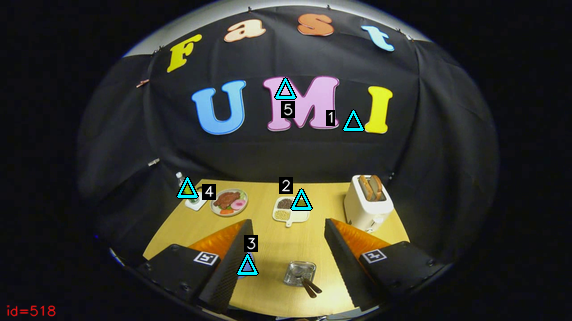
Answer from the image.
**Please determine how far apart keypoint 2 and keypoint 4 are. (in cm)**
58.9 centimeters.

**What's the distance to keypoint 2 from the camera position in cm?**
68.0 centimeters.

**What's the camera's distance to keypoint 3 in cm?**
36.9 centimeters.

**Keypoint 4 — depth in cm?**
62.0 centimeters.

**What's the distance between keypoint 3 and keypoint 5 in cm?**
83.4 centimeters.

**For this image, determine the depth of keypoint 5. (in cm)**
59.1 centimeters.

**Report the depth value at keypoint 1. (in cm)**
65.7 centimeters.

